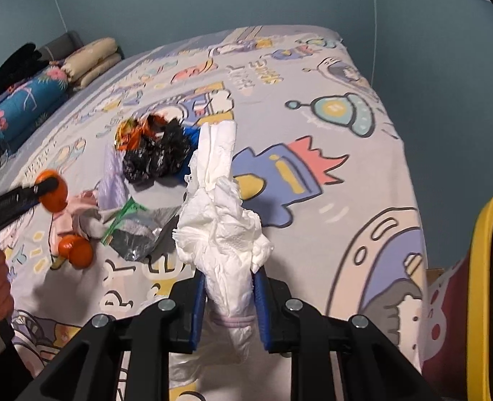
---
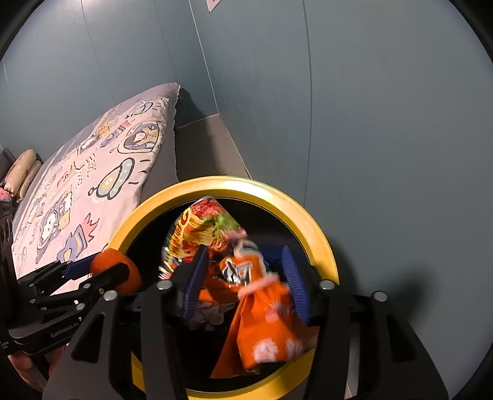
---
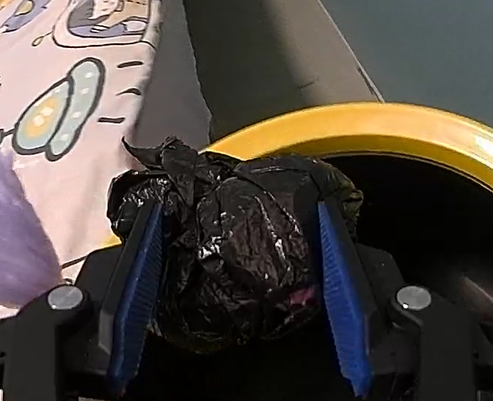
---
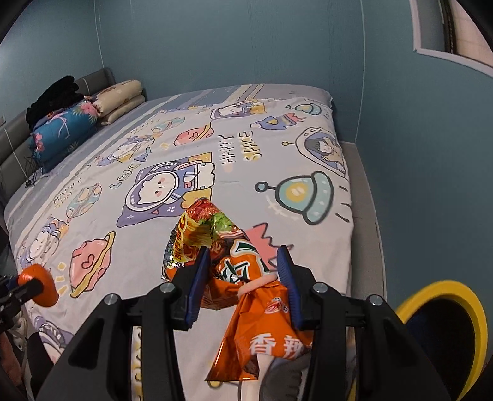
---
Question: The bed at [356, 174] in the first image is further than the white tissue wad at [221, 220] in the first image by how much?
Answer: 145 millimetres

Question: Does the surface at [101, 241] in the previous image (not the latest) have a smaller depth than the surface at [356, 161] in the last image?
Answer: Yes

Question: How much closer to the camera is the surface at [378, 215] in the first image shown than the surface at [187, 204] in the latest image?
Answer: 202 millimetres

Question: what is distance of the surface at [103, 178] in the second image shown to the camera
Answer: 440 millimetres

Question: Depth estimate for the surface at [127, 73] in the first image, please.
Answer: 931 millimetres

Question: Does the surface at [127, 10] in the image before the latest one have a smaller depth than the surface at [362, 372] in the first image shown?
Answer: No

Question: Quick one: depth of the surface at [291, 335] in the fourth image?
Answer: 64 millimetres

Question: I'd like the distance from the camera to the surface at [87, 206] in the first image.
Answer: 274 millimetres

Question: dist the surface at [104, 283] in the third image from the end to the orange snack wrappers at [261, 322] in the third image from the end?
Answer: 130 millimetres

